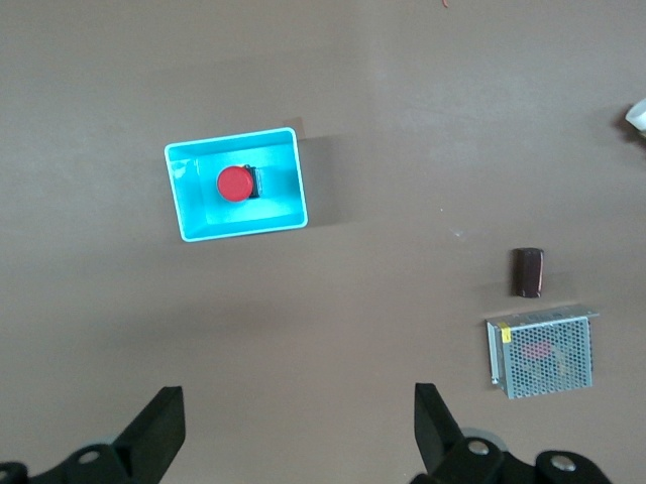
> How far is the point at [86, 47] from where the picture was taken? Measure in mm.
472
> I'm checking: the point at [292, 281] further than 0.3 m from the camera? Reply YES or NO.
YES
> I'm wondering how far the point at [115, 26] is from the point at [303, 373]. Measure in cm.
50.0
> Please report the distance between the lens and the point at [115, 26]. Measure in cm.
46.7
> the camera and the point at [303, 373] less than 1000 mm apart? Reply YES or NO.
YES
